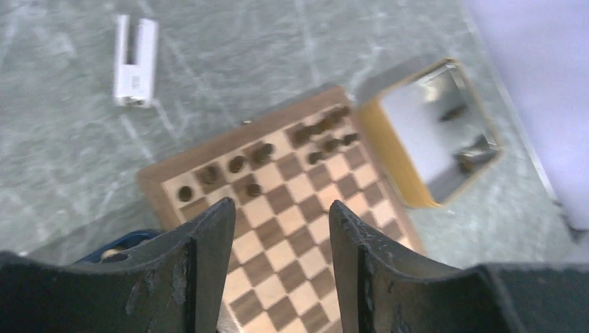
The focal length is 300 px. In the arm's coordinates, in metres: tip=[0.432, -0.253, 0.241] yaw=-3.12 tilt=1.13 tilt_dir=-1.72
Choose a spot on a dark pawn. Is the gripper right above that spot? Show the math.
Dark pawn: pixel (238, 161)
Going straight down, the gripper lands at: (221, 219)
Offset right in the picture ≈ 0.011 m
Offset up in the picture ≈ 0.066 m
Picture right, in the arm's axes = (cos(yaw), sin(yaw)) = (cos(-3.12), sin(-3.12)) = (-1.000, -0.022)
Picture up, in the arm's axes = (-sin(yaw), cos(yaw)) = (0.022, -1.000)
Move = offset right × picture right + offset up × picture up = 0.011 × (-1.000, -0.022) + 0.066 × (0.022, -1.000) = (-0.010, -0.066) m
Goal = tip + move = (0.432, -0.253) + (-0.010, -0.066) = (0.422, -0.319) m
Distance to move = √((-0.010)² + (-0.066)²) = 0.067 m
Lined up (within 0.02 m)? 0.067 ≥ 0.02, so no
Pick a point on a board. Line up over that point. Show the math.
Board: pixel (278, 295)
Going straight down, the gripper lands at: (221, 219)
Offset right in the picture ≈ 0.068 m
Offset up in the picture ≈ -0.086 m
Picture right, in the arm's axes = (cos(yaw), sin(yaw)) = (cos(-3.12), sin(-3.12)) = (-1.000, -0.022)
Picture up, in the arm's axes = (-sin(yaw), cos(yaw)) = (0.022, -1.000)
Move = offset right × picture right + offset up × picture up = 0.068 × (-1.000, -0.022) + (-0.086) × (0.022, -1.000) = (-0.070, 0.085) m
Goal = tip + move = (0.432, -0.253) + (-0.070, 0.085) = (0.362, -0.168) m
Distance to move = √((-0.070)² + 0.085²) = 0.110 m
Lined up already (within 0.02 m)? 0.110 ≥ 0.02, so no
